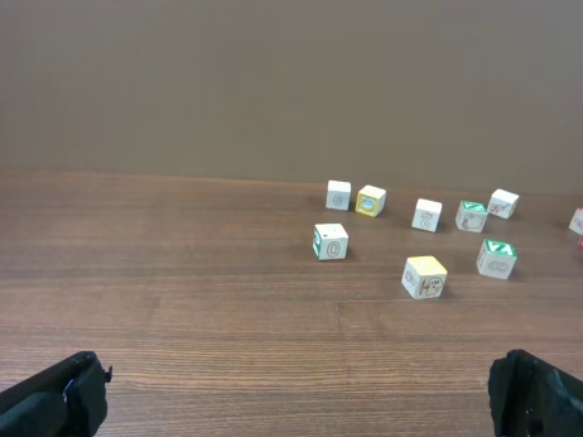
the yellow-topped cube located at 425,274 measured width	4 cm.
